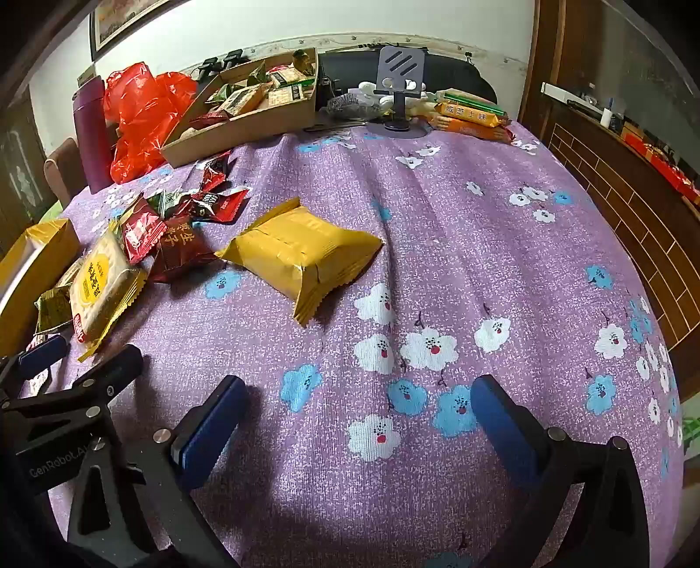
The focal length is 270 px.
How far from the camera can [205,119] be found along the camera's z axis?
219mm

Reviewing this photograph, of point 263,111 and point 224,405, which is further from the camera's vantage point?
point 263,111

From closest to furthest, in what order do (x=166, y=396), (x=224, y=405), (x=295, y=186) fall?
(x=224, y=405) < (x=166, y=396) < (x=295, y=186)

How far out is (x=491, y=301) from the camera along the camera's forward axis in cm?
13.6

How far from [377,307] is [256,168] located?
0.679ft

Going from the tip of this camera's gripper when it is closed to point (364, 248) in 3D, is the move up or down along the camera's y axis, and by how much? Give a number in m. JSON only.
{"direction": "up", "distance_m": 0.064}

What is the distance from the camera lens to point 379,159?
0.772 feet

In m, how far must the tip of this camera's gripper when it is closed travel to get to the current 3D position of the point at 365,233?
0.074

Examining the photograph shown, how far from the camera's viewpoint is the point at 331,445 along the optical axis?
0.094 m

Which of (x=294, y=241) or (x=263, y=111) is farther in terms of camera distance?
(x=263, y=111)

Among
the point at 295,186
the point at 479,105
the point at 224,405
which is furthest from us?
the point at 479,105

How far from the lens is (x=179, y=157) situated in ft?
0.823

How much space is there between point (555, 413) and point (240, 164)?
1.068ft

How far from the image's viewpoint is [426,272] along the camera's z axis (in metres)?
0.153

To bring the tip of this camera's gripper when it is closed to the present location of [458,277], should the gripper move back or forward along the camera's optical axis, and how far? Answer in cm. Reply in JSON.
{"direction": "forward", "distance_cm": 2.0}

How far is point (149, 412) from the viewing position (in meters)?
0.101

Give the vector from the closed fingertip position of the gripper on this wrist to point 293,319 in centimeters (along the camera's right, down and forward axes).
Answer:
(-3.4, -2.7, 0.6)

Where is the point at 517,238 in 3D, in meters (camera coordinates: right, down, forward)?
(0.117, -0.045, 0.167)

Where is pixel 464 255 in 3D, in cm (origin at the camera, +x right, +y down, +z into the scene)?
(6.7, -2.8, 15.6)

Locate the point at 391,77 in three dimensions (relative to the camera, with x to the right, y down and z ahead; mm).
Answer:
(44, -285, 254)

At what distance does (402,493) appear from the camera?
0.279 ft

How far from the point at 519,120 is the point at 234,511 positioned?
5.745ft

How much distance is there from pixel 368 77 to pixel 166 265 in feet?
4.642

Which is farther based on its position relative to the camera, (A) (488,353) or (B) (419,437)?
(A) (488,353)

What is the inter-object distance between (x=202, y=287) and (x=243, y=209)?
80 millimetres

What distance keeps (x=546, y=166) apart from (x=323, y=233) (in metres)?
0.291

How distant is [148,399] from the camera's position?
10.5cm
